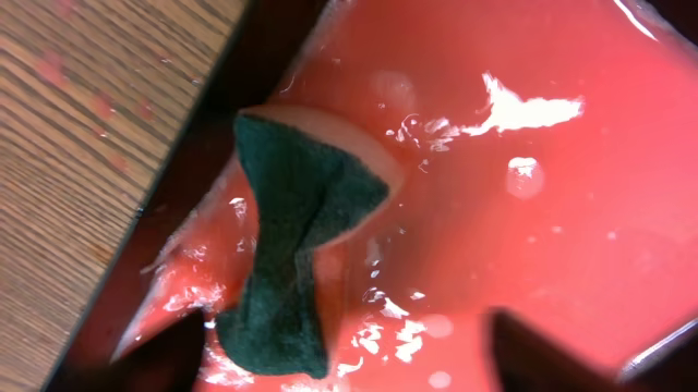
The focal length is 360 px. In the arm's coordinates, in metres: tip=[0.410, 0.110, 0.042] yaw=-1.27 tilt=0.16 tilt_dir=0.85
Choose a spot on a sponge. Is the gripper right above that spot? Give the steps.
Sponge: pixel (297, 235)
Where the gripper would land: (357, 251)
Error right in the image ≈ -0.018 m
Error up in the image ≈ 0.016 m
Image right, in the arm's axes = (cos(yaw), sin(yaw)) = (cos(-1.27), sin(-1.27)) = (0.296, -0.955)
Image up, in the arm's axes = (-sin(yaw), cos(yaw)) = (0.955, 0.296)
Move = error right * image right + error up * image up = -0.018 * (0.296, -0.955) + 0.016 * (0.955, 0.296) = (0.010, 0.022) m
Target = tip + move = (0.410, 0.110) + (0.010, 0.022) = (0.420, 0.132) m
Distance to move = sqrt(0.010^2 + 0.022^2) = 0.024 m
Lined up (within 0.02 m)? 0.024 >= 0.02, so no
